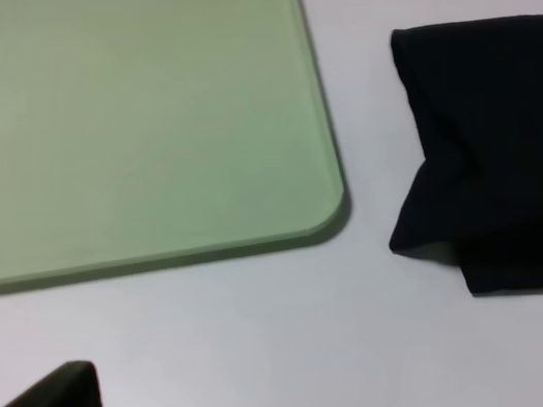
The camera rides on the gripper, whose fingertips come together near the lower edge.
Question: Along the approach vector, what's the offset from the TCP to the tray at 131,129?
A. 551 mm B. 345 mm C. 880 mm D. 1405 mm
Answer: B

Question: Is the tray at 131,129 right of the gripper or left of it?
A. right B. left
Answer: B

